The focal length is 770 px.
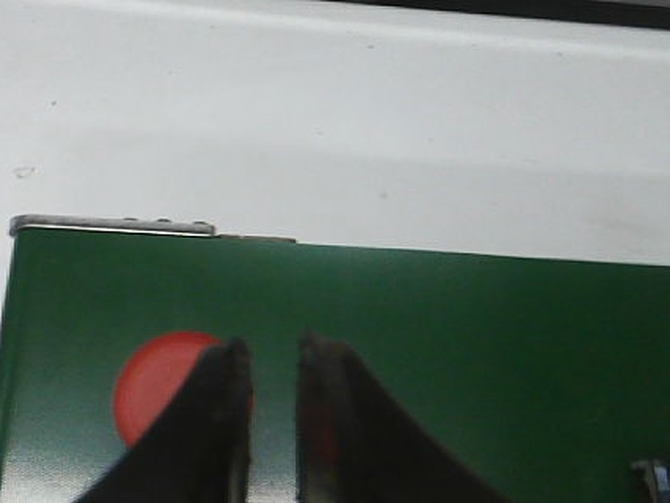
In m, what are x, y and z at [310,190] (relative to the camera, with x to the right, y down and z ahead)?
(-0.012, -0.030, 0.385)

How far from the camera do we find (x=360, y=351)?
29.8 cm

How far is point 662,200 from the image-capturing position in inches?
16.48

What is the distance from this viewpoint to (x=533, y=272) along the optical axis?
1.049 feet

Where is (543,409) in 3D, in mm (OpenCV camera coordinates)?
(78, 59, 303)

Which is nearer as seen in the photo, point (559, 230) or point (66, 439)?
point (66, 439)

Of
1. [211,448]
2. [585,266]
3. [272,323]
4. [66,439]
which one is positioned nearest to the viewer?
[211,448]

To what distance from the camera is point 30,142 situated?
14.46 inches

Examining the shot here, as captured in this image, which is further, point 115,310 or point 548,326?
point 548,326

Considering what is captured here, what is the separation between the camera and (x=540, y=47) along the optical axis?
0.44 meters

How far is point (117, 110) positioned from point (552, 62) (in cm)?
24.1

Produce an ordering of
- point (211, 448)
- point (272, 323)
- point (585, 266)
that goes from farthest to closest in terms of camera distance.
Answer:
point (585, 266) → point (272, 323) → point (211, 448)

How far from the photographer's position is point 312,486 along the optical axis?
0.11 m

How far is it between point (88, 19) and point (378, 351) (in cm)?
23.8

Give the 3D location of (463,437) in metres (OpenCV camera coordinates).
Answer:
(0.047, 0.069, 0.294)

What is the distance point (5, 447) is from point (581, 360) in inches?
8.49

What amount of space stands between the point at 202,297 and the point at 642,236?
238mm

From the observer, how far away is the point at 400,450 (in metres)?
0.08

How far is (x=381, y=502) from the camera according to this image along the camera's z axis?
0.240ft

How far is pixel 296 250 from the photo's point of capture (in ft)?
1.00

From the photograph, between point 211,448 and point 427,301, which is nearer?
point 211,448

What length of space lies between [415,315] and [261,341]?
61 mm

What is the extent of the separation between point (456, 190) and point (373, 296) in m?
0.12
